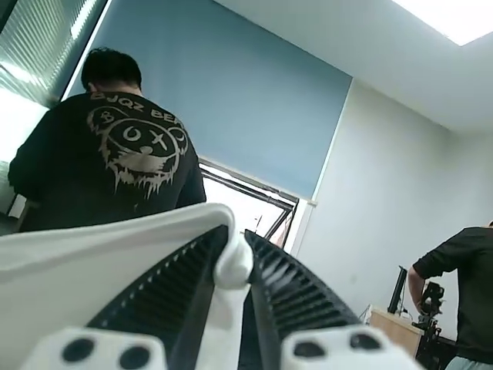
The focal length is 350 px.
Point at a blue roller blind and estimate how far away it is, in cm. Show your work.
Pixel: (247, 101)
Opposite edges: (103, 21), (329, 145)
Size in pixels = √((329 − 103)² + (145 − 21)²) = 258 px
True size ≈ 140.9 cm
Depth = focal length × true size ÷ size in pixels = 350 × 140.9 ÷ 258 = 191.1 cm
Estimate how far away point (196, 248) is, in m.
0.119
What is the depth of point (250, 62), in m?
2.009
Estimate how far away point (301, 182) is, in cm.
205.0
